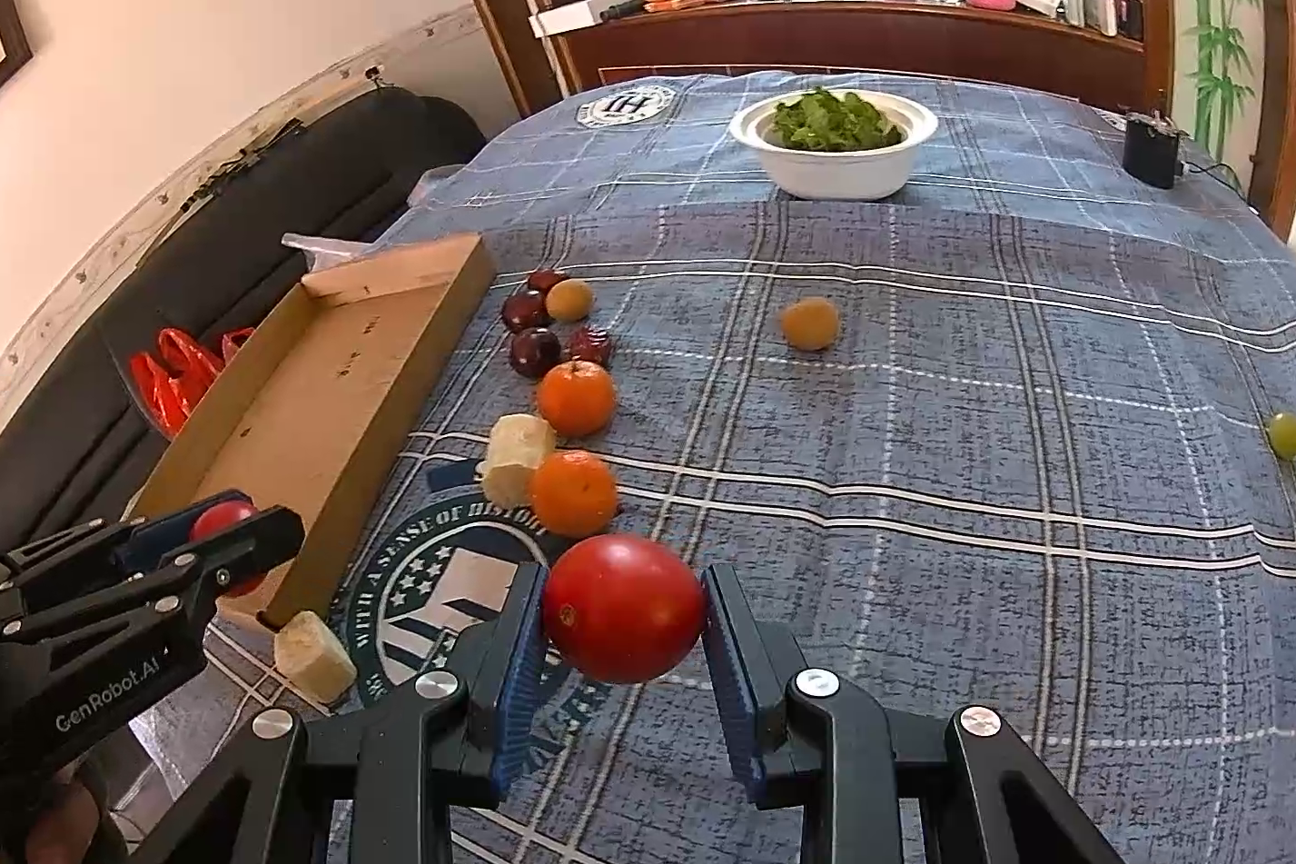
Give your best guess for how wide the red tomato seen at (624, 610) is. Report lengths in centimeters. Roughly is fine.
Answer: ~3 cm.
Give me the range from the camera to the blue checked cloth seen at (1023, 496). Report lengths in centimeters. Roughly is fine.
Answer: ~17 cm.
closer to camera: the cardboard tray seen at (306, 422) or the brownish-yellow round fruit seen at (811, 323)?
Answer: The brownish-yellow round fruit.
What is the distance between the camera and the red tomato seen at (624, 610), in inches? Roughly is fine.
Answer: ~4 in.
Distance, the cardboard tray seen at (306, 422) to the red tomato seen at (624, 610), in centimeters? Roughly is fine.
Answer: ~32 cm.
